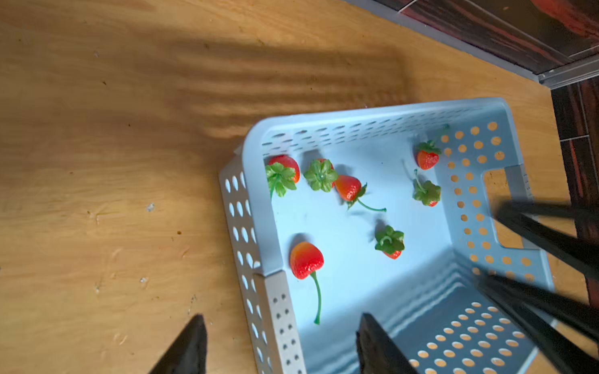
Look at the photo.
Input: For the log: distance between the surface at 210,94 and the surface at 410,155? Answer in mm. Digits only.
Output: 241
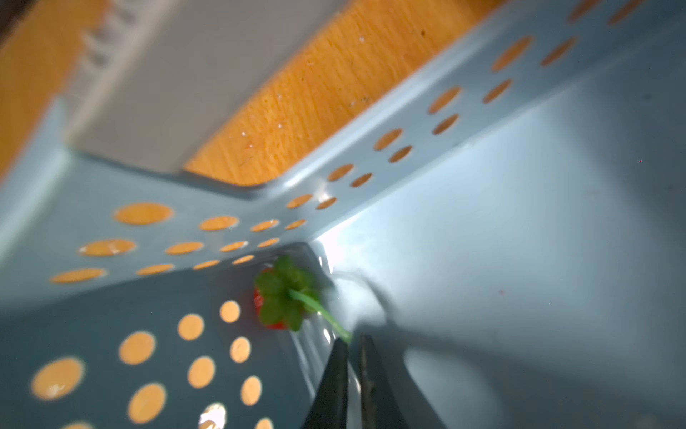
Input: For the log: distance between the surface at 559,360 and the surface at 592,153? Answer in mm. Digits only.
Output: 69
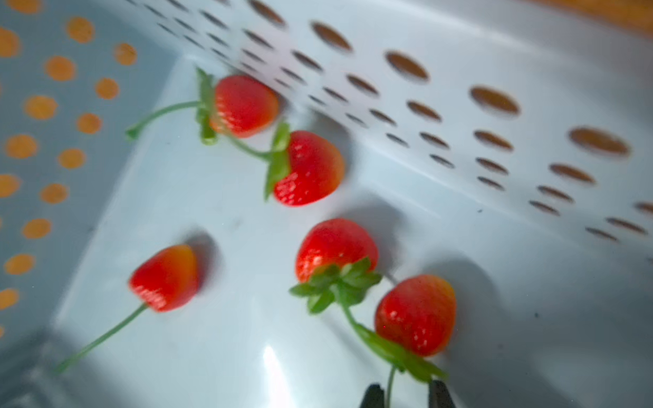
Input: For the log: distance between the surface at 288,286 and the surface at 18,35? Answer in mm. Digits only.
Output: 115
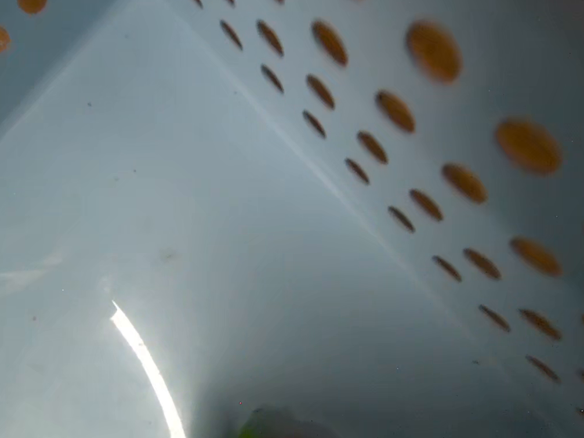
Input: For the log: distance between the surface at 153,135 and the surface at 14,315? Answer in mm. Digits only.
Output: 72
